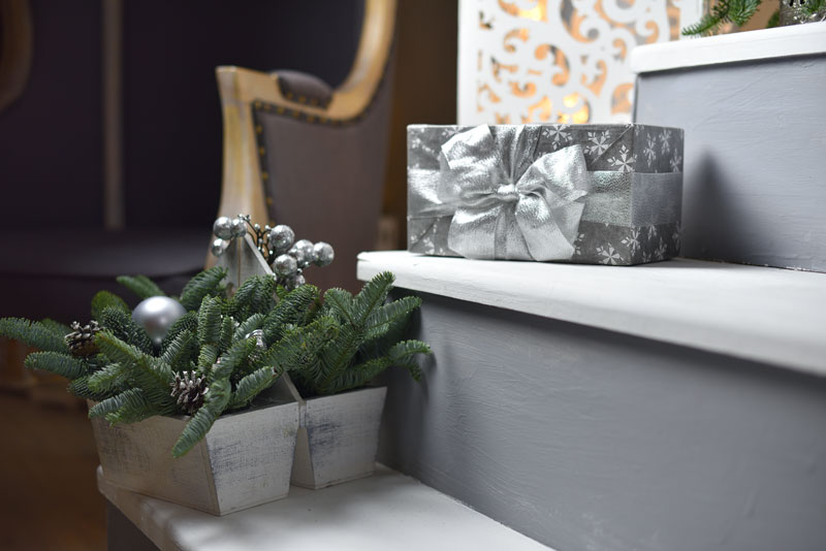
the silver gift wrap at (545, 192) → the wooden planter pot at (210, 465) length:
408 millimeters
lens-to-wooden planter pot at (210, 465) distance:
1076 millimeters
estimated depth of the silver glitter ornament at (157, 316):
1183 millimeters
point-to-point distance the ribbon knot at (511, 195)–the silver glitter ornament at (157, 316):
370 millimeters
sensor-to-point at (230, 277) distance:
1267 millimeters
the point at (429, 471) distance to camera:
1183 millimeters
